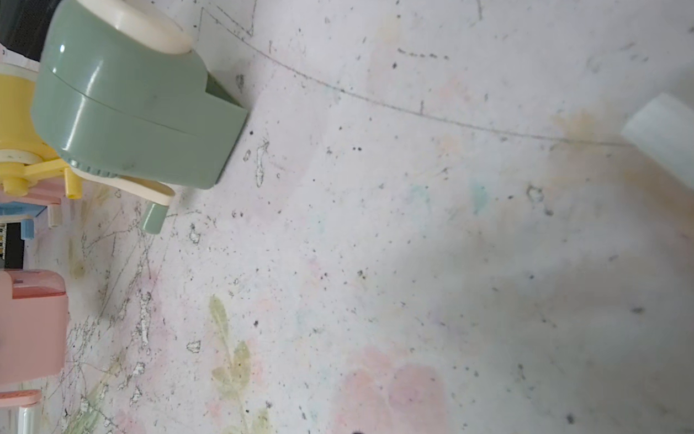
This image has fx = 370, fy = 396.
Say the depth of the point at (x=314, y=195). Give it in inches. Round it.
It's about 7 inches away.

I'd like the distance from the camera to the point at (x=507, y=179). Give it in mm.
Maybe 129 millimetres.

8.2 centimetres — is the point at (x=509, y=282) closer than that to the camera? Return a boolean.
False

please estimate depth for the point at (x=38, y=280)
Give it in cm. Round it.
21 centimetres or so.

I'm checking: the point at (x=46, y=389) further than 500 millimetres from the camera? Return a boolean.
False

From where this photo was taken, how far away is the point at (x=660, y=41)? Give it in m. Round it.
0.11 metres.

